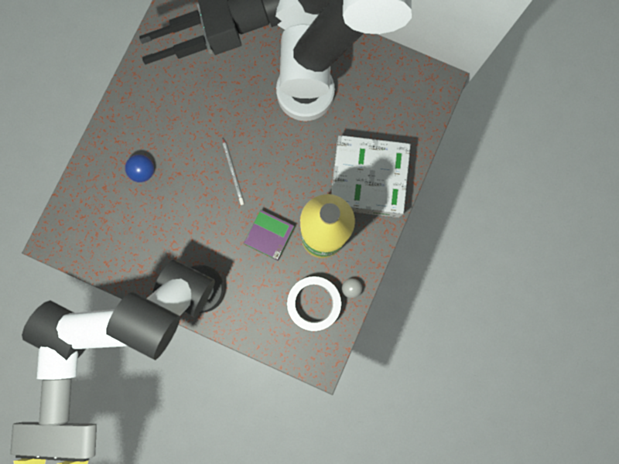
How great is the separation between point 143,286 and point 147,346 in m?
0.346

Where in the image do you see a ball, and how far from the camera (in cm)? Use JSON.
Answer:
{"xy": [139, 168], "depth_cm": 101.3}

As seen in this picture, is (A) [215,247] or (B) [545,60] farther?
(B) [545,60]

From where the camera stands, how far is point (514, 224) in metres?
1.781

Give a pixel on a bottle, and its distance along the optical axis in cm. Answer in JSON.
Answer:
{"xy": [326, 225], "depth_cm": 76.7}

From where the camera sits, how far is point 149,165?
1027 mm

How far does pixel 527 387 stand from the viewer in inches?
67.51

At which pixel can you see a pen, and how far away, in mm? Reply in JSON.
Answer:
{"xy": [233, 172], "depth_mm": 1062}

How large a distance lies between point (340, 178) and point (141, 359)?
108.0 cm

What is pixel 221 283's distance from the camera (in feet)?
3.308

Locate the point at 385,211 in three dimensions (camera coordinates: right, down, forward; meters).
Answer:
(0.151, -0.040, 1.008)

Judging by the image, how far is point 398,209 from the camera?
1008 millimetres

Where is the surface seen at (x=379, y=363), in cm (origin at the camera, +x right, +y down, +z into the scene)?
(23.6, 44.2, 172.0)

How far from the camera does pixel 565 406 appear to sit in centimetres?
170.8

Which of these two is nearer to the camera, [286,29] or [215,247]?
[286,29]

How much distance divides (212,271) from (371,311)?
858 mm

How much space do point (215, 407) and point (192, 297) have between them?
38.84 inches

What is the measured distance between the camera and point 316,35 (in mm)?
813

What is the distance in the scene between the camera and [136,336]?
71.4 cm

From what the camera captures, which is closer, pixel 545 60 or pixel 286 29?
pixel 286 29
